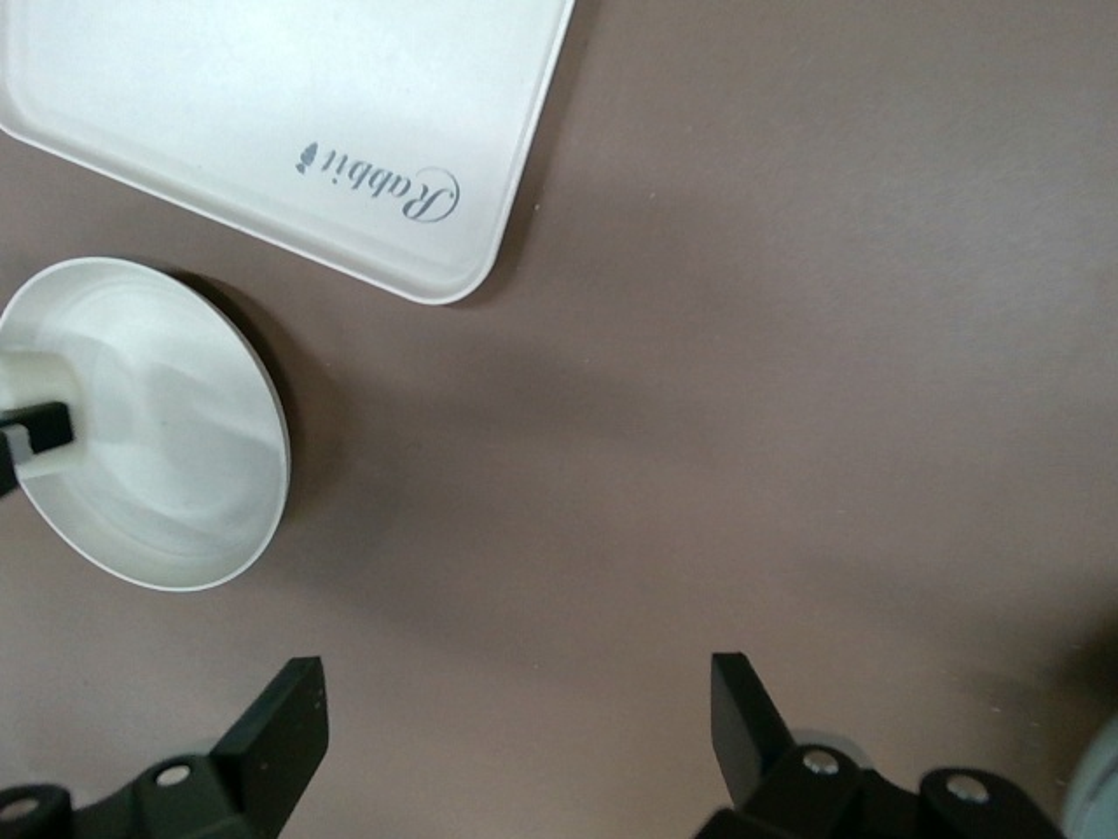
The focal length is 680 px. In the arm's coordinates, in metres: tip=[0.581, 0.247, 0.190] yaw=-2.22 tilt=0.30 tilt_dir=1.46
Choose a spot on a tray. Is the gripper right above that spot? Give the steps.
Tray: at (355, 131)
Where the gripper would land: (634, 443)
Gap right in the image ≈ -0.138 m
Gap up in the image ≈ 0.152 m
Image right, in the arm's axes = (cos(yaw), sin(yaw)) = (cos(-2.22), sin(-2.22)) = (-0.605, -0.797)
Image up, in the arm's axes = (-sin(yaw), cos(yaw)) = (0.797, -0.605)
Move = gap right * image right + gap up * image up = -0.138 * (-0.605, -0.797) + 0.152 * (0.797, -0.605) = (0.205, 0.018) m
Goal = tip + move = (0.581, 0.247) + (0.205, 0.018) = (0.786, 0.265) m
Length of the move = sqrt(0.205^2 + 0.018^2) = 0.206 m
Lined up (within 0.02 m)? 0.206 >= 0.02, so no
